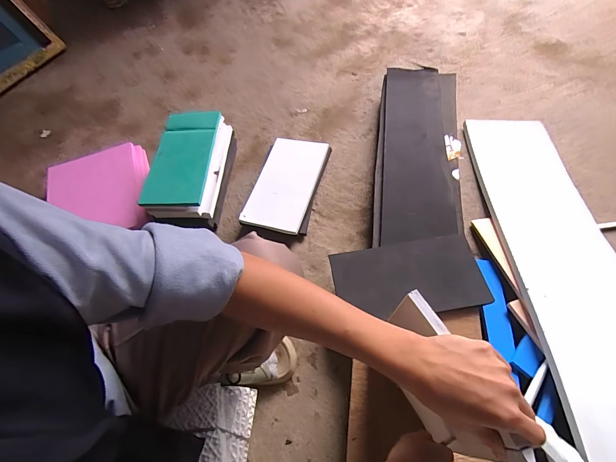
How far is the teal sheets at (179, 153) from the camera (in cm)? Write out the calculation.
Opposite edges: (193, 111), (169, 206)
Real size ~ 23.6 cm
Apparent size = sqrt((193 - 169)**2 + (206 - 111)**2) = 98 px
Focal length ~ 320 px
Depth = focal length * real size / apparent size = 320 * 23.6 / 98 = 77.1 cm
